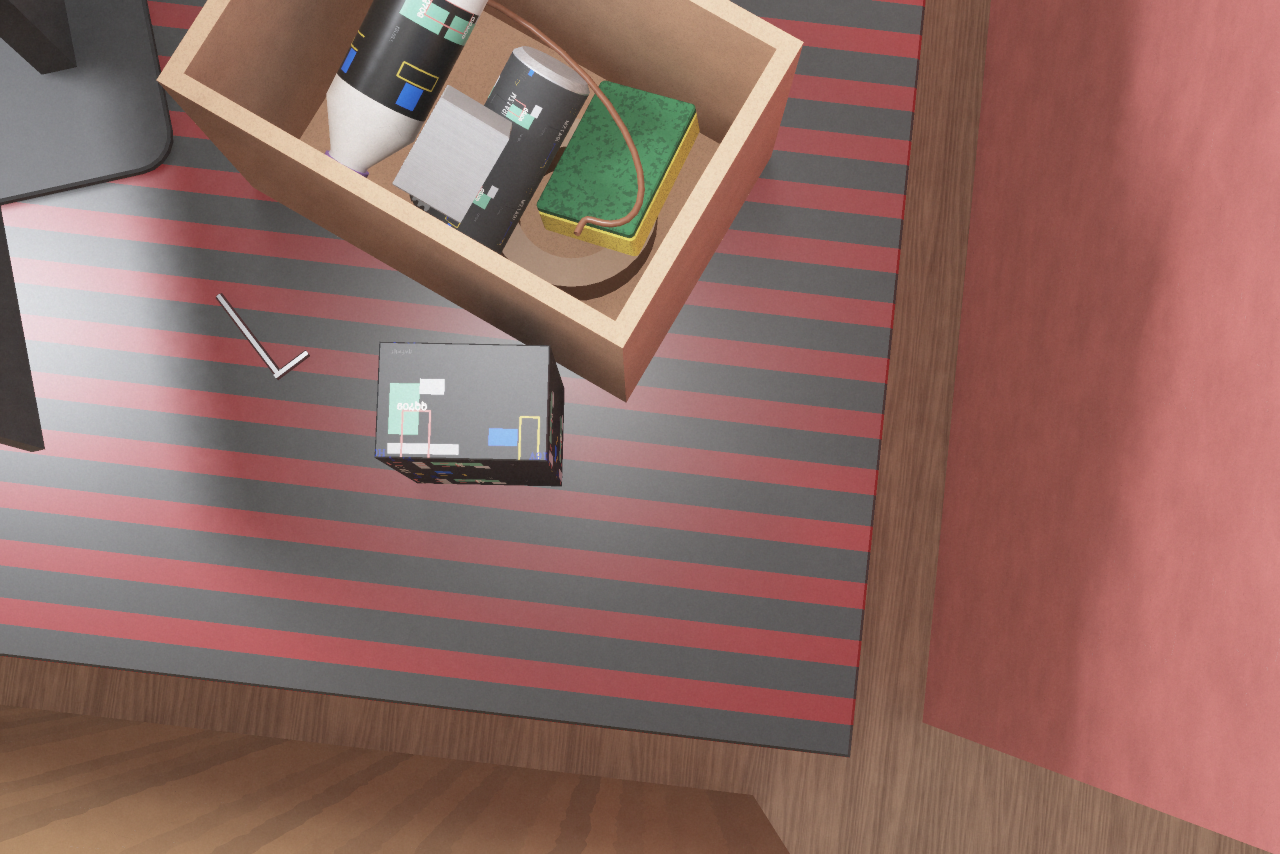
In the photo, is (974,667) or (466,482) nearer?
(466,482)

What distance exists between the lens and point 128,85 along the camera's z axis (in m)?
1.093

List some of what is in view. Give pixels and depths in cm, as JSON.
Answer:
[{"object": "can", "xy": [531, 146], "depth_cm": 95.6}, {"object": "box", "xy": [470, 413], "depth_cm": 89.9}]

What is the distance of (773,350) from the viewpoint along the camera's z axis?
42.53 inches

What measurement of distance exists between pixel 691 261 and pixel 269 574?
14.16 inches

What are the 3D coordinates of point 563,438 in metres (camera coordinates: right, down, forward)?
(-0.052, 0.008, 1.073)

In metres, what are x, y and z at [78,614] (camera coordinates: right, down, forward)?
(-0.377, 0.126, 1.059)

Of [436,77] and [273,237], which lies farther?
[273,237]

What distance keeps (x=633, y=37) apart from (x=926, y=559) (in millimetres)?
1088

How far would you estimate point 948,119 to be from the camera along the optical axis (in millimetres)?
2000

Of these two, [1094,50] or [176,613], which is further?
[1094,50]

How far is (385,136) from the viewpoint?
3.168ft

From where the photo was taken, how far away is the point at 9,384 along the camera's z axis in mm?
905

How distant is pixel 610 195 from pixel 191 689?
1.163 m

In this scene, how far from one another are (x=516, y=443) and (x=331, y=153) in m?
0.235

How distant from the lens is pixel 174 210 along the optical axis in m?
1.092

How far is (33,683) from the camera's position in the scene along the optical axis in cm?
191.5

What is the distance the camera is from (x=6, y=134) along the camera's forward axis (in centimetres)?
108.8
